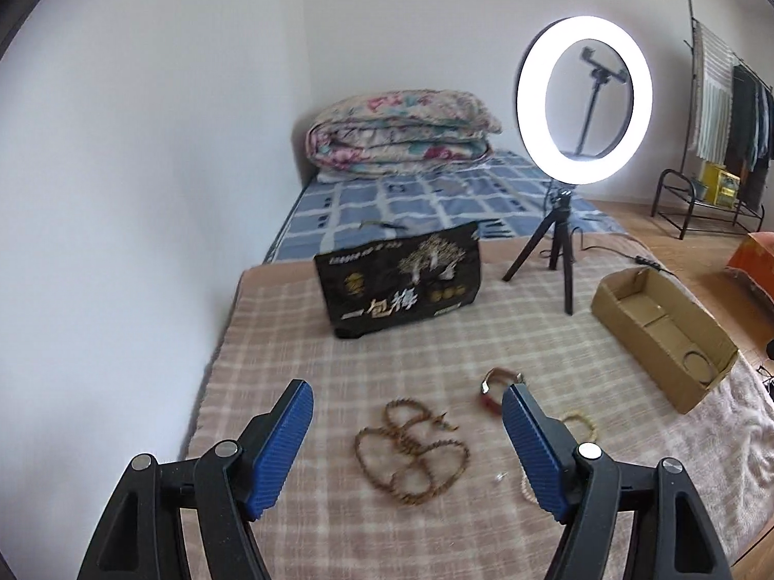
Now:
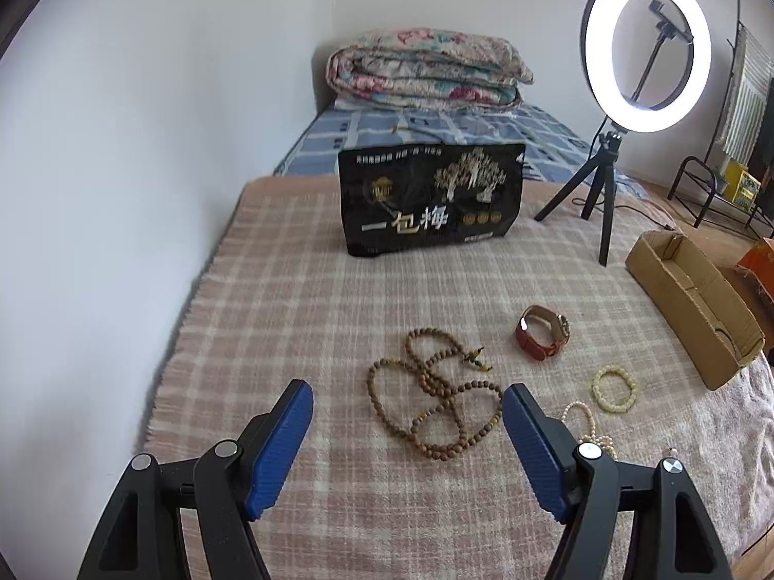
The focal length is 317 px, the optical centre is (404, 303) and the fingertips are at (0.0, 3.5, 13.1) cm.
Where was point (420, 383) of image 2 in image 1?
[397, 445]
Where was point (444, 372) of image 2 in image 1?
[417, 434]
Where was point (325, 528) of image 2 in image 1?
[327, 561]
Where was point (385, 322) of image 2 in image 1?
[367, 396]
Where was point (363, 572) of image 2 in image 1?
out of view
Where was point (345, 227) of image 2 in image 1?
[329, 315]
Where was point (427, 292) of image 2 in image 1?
[402, 367]
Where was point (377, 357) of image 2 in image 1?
[361, 426]
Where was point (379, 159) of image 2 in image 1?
[348, 258]
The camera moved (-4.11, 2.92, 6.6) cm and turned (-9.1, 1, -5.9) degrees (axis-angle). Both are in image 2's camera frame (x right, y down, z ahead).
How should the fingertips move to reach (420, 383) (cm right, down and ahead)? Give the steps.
In image 1: (397, 445)
Lens distortion: too large to triangulate
Estimated depth ≈ 27.2 cm
Right of the camera ≈ 1.5 cm
Down from the camera ≈ 7.0 cm
From the fingertips = (right, down, depth) - fingertips = (1.5, 7.0, 27.2) - (0.0, 3.5, 13.1) = (1.5, 3.5, 14.1) cm
Between the fingers? no
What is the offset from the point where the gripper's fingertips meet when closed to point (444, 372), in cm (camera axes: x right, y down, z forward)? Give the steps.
In image 1: (417, 434)
Lens distortion: small
Without the rotation = (417, 434) rotated by (9.1, -1, 5.9) degrees = (401, 379)
Parallax in x = 401 - 444 = -43 px
Pixels from centre = 401 - 404 = -3 px
Depth = (focal length × move right - pixels from centre × move ahead) / parallax = (317 × (-4.11) - (-3) × 6.6) / (-43) = (-1302.87 - (-19.8)) / (-43) = -1283.07 / (-43) = 29.8 cm
Right of the camera ≈ 3.9 cm
Down from the camera ≈ 6.6 cm
From the fingertips = (right, down, depth) - fingertips = (3.9, 6.6, 29.8) - (0.0, 3.5, 13.1) = (3.9, 3.1, 16.7) cm
Between the fingers? no
